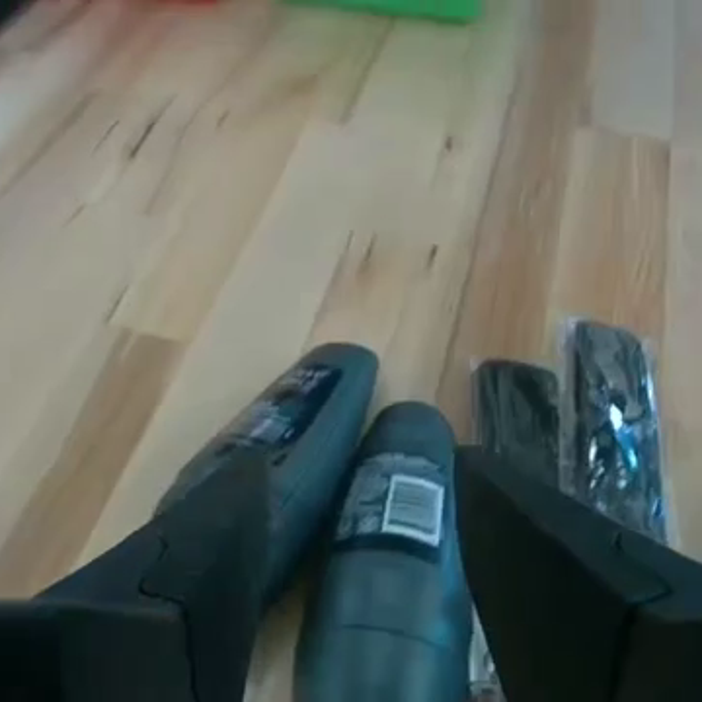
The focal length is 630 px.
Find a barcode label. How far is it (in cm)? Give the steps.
Position in the image: (416, 496)
Endpoints: (387, 504), (440, 515)
Span in the image = √((440 - 387)² + (515 - 504)²) = 54 px
Real span ≈ 1.5 cm
Distance = focal length · real span / span in the image = 630 · 1.5 / 54 = 17.5 cm
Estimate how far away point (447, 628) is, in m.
0.155
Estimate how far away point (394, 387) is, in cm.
23.5
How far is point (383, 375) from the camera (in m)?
0.238
